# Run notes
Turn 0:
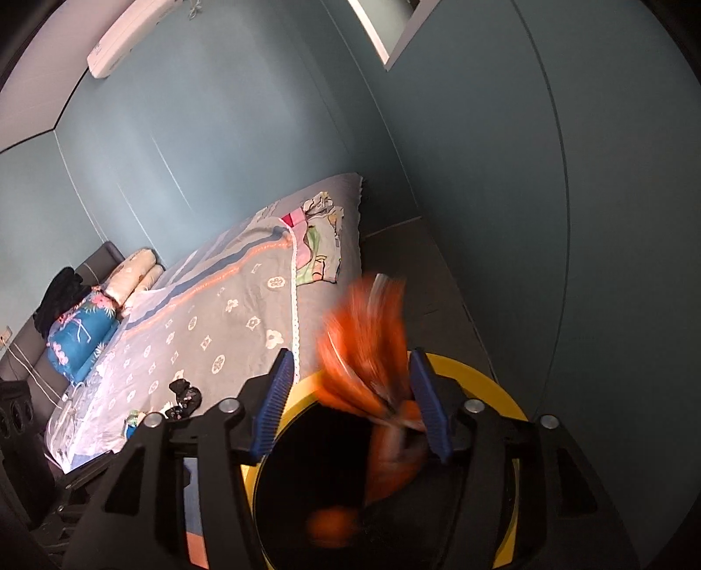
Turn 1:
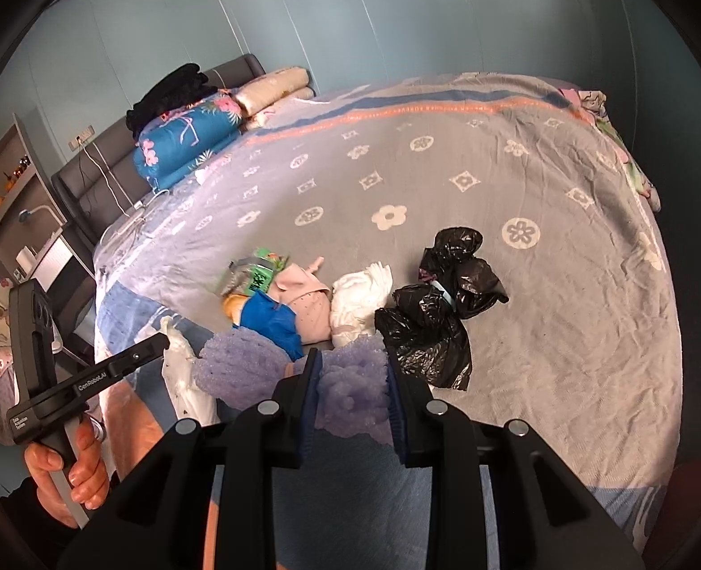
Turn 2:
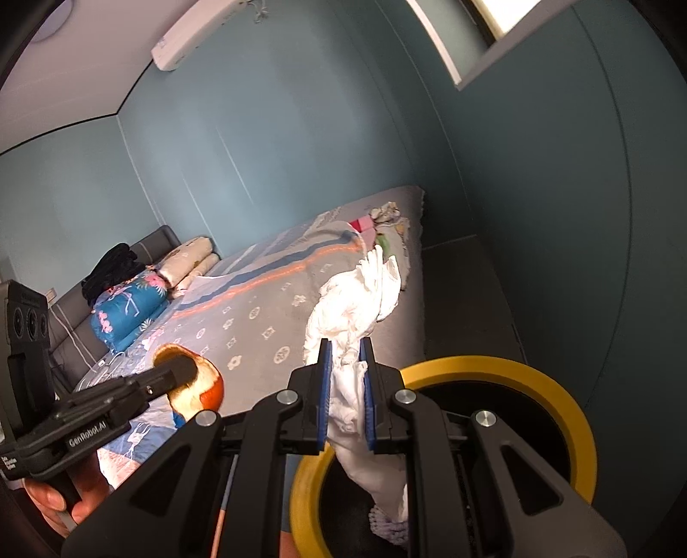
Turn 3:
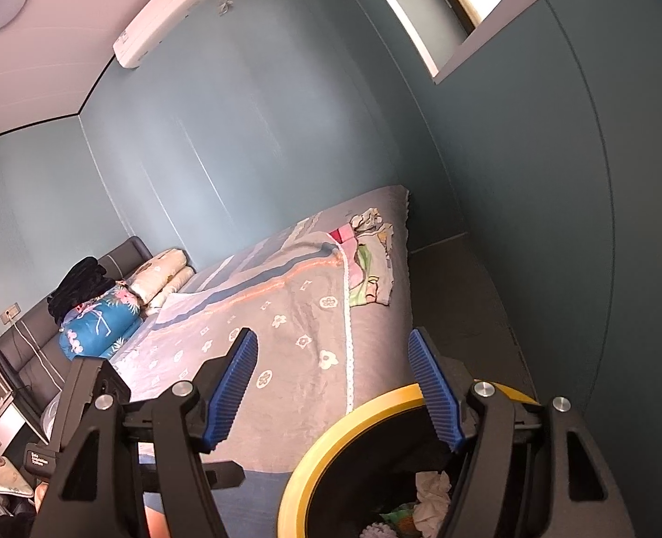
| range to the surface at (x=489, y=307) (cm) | 100.8 |
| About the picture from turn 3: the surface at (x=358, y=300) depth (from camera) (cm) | 63.0 |
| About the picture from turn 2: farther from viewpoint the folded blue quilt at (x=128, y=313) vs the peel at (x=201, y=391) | folded blue quilt |
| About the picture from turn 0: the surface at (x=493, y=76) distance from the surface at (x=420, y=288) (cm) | 100.2 |
